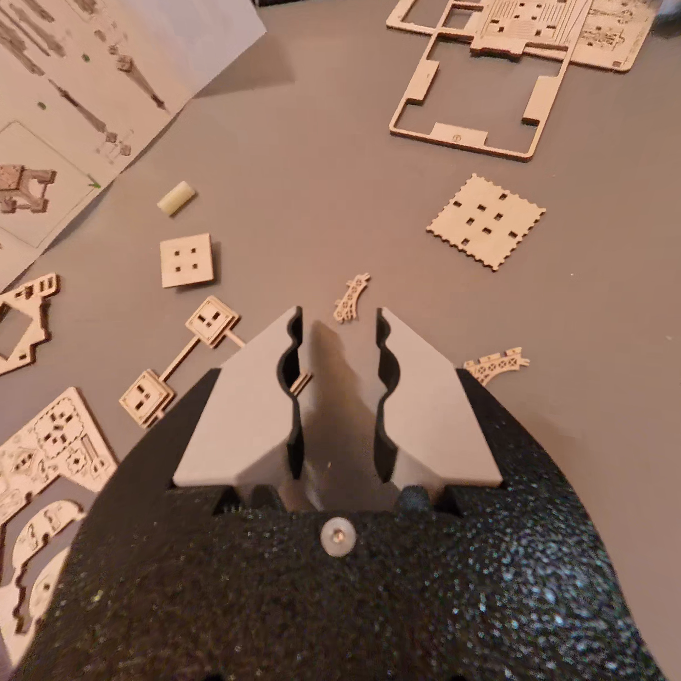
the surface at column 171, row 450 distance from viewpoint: 6.9 cm.
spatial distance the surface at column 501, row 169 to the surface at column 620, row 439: 15.9 cm.
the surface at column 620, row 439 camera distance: 13.0 cm.
